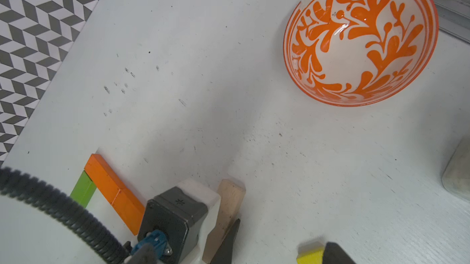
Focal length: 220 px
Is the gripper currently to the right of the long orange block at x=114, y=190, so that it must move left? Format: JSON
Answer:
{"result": true}
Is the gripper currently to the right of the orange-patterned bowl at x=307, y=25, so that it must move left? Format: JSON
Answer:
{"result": false}
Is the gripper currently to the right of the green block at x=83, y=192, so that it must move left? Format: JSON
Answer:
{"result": true}
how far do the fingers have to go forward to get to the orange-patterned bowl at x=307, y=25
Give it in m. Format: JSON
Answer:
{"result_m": 0.197}
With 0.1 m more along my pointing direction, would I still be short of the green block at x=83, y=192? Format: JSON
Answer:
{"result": true}
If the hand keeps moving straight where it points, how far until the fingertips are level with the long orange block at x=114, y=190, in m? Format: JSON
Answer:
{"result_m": 0.187}
